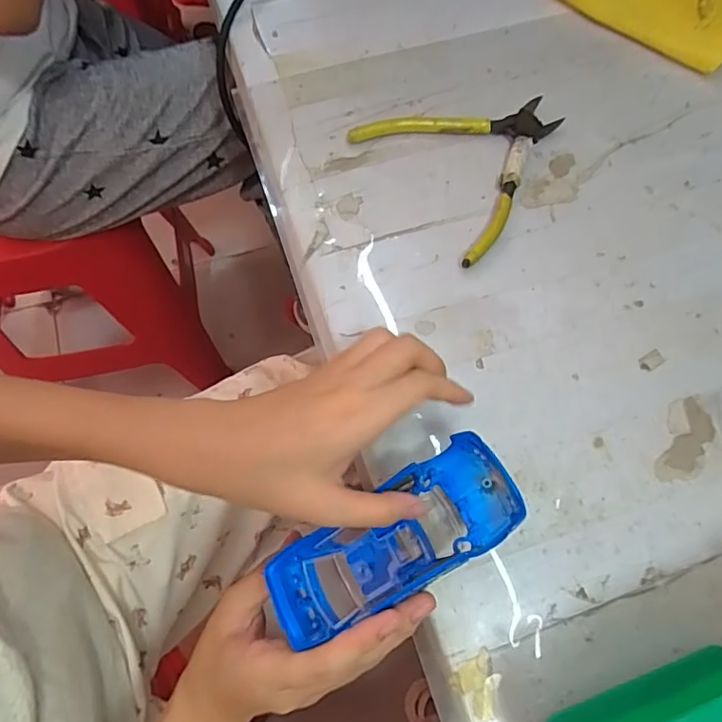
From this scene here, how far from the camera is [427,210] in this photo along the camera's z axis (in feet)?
1.225

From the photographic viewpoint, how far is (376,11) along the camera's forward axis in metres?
0.442

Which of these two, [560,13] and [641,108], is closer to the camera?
[641,108]

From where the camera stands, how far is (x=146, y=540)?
468mm

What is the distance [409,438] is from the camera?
0.319 m

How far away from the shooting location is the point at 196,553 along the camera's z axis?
1.625ft

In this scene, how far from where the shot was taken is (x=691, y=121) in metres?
0.416

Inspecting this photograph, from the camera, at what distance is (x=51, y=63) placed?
1.819 feet

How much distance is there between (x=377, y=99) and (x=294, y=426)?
11.20 inches

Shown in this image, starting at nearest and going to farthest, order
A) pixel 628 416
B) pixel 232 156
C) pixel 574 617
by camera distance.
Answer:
pixel 574 617
pixel 628 416
pixel 232 156

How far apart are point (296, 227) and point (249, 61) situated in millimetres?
163

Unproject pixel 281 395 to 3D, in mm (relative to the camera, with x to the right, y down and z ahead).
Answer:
(-39, 17, 268)

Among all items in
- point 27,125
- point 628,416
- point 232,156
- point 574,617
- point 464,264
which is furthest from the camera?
point 232,156

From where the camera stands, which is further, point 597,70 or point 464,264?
point 597,70

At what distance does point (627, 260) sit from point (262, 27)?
340mm

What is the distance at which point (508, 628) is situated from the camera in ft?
0.918

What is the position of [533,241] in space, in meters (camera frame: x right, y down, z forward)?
(0.118, -0.081, 0.370)

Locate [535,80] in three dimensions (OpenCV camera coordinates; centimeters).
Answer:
(13.7, -22.1, 42.6)

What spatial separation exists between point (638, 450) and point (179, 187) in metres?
0.549

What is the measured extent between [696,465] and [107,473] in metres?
0.454

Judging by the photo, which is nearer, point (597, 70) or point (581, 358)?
point (581, 358)

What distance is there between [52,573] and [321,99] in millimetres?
407

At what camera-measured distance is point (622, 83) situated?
0.427 metres
